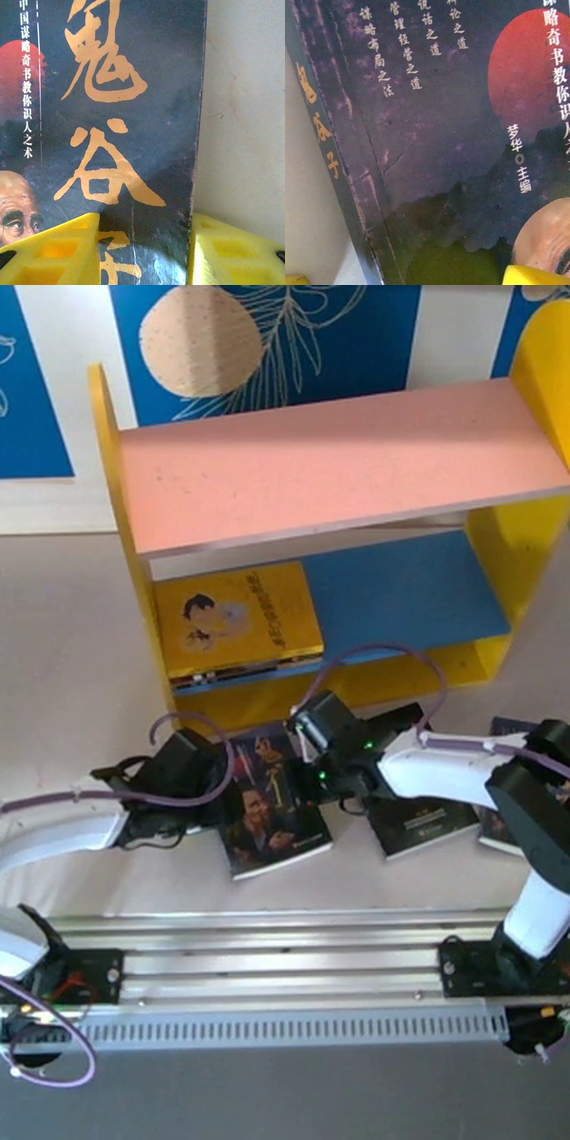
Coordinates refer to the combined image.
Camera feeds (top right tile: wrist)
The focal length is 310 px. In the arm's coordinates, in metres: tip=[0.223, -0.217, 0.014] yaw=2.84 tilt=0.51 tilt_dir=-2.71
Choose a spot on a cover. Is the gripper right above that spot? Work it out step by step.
Cover: at (459, 134)
Going straight down, the gripper lands at: (401, 281)
Offset right in the image ~ 0.013 m
Offset up in the image ~ 0.044 m
Image right, in the arm's axes = (cos(yaw), sin(yaw)) = (cos(2.84), sin(2.84)) = (-0.955, 0.297)
Image up, in the arm's axes = (-sin(yaw), cos(yaw)) = (-0.297, -0.955)
Move = offset right * image right + offset up * image up = 0.013 * (-0.955, 0.297) + 0.044 * (-0.297, -0.955) = (-0.025, -0.038) m
Goal = tip + move = (0.223, -0.217) + (-0.025, -0.038) = (0.198, -0.255) m
Length of the move = sqrt((-0.025)**2 + (-0.038)**2) = 0.045 m
Lined up (within 0.02 m)? 0.045 >= 0.02, so no
